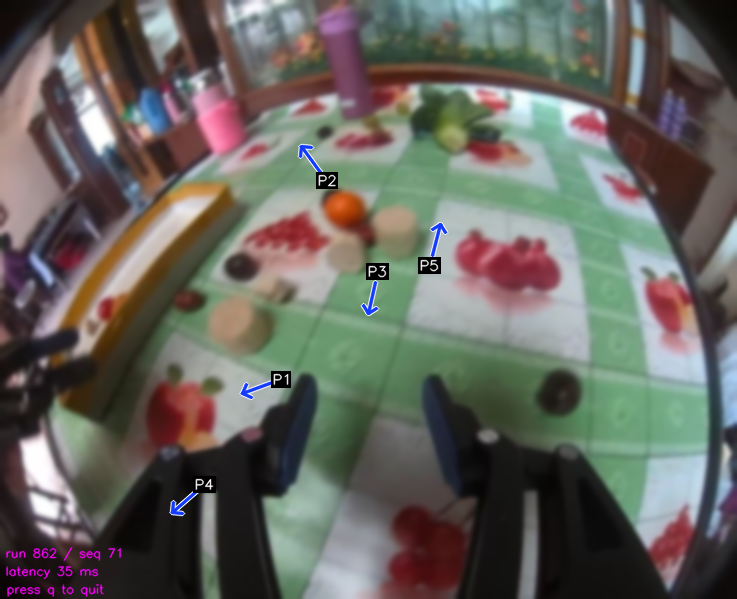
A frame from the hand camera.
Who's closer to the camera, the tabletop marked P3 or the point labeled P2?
The tabletop marked P3.
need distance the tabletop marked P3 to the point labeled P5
About 105 millimeters.
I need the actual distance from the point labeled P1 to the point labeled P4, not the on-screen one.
About 137 millimeters.
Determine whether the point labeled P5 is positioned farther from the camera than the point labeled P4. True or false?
True.
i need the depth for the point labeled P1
About 171 millimeters.
